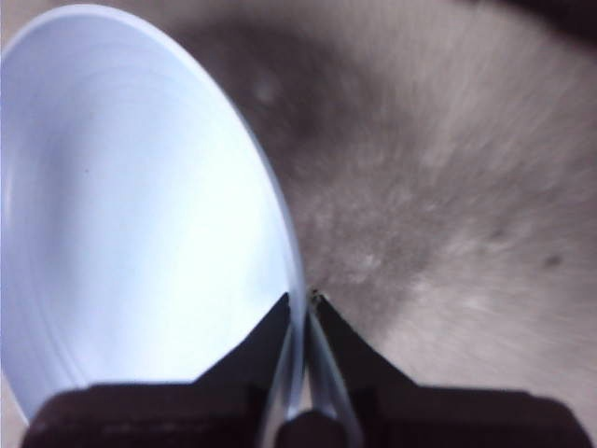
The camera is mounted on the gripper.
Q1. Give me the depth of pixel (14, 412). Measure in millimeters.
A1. 266 mm

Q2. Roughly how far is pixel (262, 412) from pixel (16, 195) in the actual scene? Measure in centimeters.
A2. 20.5 cm

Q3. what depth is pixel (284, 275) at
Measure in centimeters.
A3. 15.0 cm

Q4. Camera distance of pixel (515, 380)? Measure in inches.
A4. 7.3 in

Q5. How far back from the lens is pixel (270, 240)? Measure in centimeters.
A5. 15.5 cm

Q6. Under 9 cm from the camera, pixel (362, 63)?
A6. No

